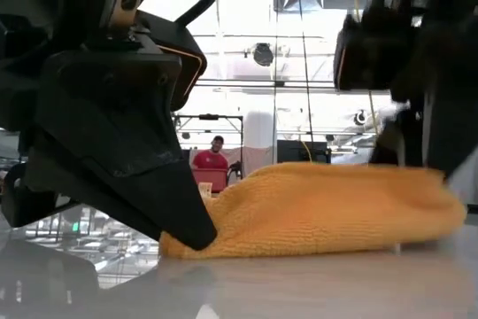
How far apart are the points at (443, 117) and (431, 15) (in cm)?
10.6
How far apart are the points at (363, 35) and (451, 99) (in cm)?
8.0
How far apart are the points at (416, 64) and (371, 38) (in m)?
0.044
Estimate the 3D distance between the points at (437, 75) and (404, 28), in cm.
6.3
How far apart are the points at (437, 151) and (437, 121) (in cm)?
1.7
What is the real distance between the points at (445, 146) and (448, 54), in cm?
5.5
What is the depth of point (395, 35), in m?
0.199
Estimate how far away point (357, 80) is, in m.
0.231
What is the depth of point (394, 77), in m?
0.222
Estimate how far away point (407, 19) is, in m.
0.198
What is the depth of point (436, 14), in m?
0.208
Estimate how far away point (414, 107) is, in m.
0.214
